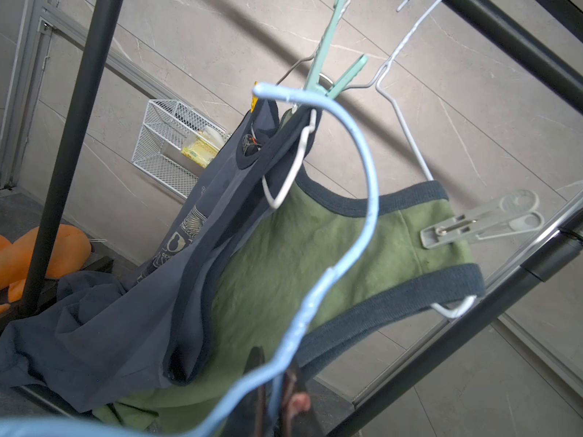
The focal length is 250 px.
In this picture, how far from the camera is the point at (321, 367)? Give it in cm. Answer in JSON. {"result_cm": 19.4}
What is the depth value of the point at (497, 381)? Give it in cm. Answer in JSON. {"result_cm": 55.9}
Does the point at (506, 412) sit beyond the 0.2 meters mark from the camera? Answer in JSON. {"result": true}
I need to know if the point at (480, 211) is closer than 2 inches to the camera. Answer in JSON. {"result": false}
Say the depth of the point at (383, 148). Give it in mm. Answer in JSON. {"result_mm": 569}
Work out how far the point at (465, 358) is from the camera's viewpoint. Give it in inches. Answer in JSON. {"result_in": 25.2}
